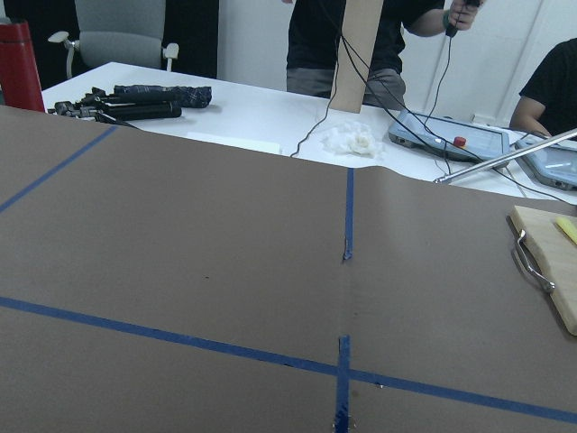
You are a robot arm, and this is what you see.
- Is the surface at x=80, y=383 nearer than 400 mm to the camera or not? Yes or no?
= yes
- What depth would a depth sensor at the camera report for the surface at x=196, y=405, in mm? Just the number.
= 313
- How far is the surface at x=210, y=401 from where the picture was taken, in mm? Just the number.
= 317
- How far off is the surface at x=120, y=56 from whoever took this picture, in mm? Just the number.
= 2165
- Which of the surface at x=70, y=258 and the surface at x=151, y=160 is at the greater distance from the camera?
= surface at x=151, y=160
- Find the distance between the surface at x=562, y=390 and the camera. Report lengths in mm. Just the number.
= 366
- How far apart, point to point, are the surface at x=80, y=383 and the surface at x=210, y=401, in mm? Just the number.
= 99
